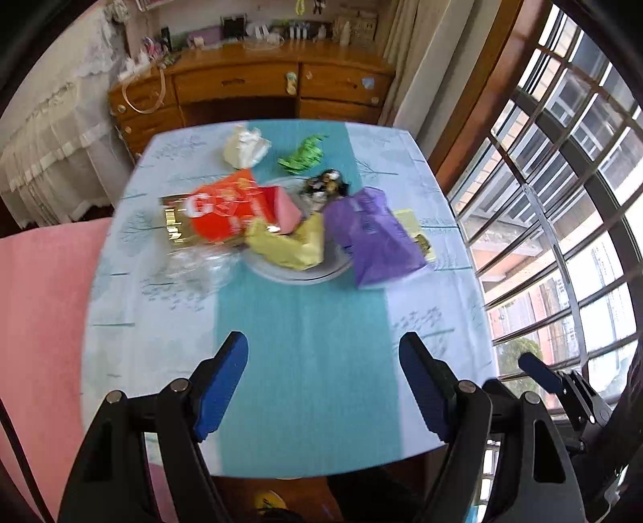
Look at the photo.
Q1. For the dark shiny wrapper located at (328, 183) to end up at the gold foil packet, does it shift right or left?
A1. left

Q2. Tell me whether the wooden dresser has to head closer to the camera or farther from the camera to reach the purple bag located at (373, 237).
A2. closer

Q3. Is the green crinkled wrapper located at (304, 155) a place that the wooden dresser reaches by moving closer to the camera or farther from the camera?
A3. closer

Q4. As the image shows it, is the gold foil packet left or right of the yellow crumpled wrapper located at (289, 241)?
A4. left

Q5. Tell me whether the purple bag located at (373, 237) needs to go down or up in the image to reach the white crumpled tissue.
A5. up

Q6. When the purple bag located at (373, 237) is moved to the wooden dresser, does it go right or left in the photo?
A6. left

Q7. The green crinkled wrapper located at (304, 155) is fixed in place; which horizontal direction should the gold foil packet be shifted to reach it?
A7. right

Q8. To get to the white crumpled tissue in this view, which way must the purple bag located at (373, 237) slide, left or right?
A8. left

